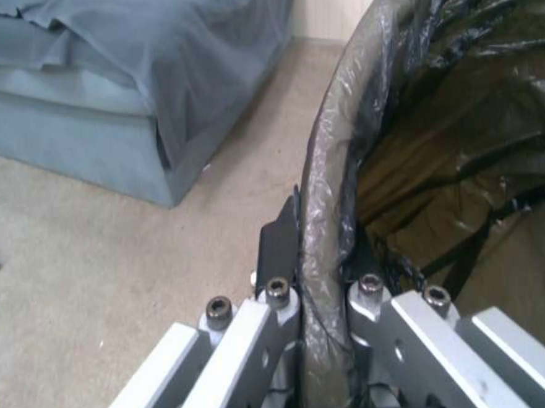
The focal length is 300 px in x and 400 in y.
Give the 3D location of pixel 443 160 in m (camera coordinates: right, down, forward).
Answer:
(0.108, -0.020, 0.188)

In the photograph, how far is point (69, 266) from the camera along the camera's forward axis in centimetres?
61.4

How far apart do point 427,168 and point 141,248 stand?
578 millimetres

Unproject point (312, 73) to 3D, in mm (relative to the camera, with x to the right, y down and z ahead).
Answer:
(136, -325, 1017)

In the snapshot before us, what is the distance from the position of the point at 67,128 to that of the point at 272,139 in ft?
1.537

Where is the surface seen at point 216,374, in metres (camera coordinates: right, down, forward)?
(-0.013, 0.030, 0.073)

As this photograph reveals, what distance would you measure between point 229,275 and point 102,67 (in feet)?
1.126

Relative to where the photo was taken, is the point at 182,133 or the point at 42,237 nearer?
the point at 182,133

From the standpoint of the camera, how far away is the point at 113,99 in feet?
1.786

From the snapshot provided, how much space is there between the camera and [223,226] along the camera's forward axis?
25.58 inches

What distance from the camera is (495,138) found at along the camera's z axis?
180mm

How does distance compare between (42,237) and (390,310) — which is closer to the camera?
(390,310)

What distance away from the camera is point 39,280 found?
599mm

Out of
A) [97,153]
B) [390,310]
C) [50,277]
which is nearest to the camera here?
[390,310]

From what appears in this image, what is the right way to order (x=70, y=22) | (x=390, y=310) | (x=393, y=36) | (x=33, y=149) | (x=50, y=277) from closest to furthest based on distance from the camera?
(x=390, y=310)
(x=393, y=36)
(x=70, y=22)
(x=50, y=277)
(x=33, y=149)

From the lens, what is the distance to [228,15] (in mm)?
634

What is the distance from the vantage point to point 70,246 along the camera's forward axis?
2.121ft

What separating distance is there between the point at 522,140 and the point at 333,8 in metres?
1.040

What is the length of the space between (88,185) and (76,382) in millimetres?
407

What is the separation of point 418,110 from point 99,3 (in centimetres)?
57.1

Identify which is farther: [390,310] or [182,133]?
[182,133]

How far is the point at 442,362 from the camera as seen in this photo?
6.7cm

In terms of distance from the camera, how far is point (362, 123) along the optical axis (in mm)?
118
